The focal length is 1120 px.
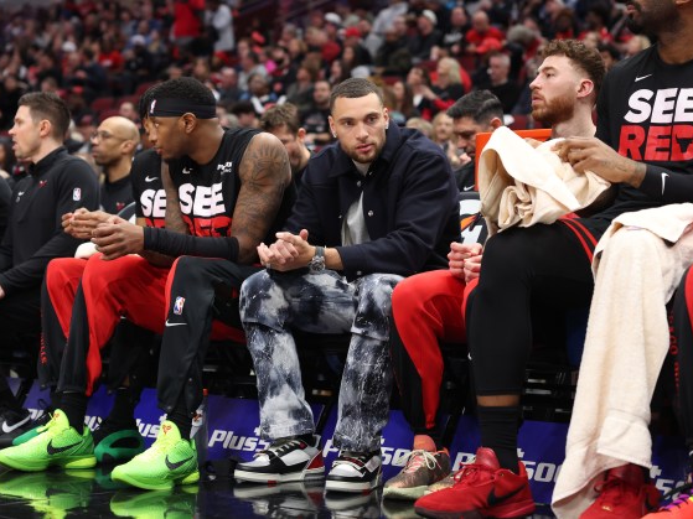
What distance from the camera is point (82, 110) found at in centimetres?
1500

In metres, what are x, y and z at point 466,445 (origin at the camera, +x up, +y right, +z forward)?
(-0.70, 0.45, 4.17)

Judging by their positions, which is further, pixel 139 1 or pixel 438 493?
pixel 139 1

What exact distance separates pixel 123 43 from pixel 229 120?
8.18 meters

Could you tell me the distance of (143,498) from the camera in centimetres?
394

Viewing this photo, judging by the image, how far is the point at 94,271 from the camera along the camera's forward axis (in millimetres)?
4703

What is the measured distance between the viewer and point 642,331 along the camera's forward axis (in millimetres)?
3144

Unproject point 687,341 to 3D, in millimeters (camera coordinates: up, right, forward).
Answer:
(-232, 966, 3155)

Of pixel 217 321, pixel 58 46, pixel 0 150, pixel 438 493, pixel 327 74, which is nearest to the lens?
pixel 438 493

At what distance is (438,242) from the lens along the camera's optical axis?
4462mm

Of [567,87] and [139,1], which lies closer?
[567,87]

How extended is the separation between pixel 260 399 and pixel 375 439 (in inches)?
19.3

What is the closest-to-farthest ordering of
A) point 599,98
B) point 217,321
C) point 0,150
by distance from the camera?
1. point 599,98
2. point 217,321
3. point 0,150

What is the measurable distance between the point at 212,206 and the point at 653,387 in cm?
234

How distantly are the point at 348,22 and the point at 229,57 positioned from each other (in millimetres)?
2365

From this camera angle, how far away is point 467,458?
413cm

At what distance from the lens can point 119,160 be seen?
6807mm

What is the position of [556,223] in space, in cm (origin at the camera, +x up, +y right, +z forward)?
(11, 65, 348)

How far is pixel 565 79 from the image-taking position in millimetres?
4174

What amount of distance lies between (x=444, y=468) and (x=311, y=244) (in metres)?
1.21

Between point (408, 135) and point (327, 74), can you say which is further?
point (327, 74)

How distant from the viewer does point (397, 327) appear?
3913 millimetres

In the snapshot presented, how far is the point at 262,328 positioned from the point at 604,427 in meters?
1.59
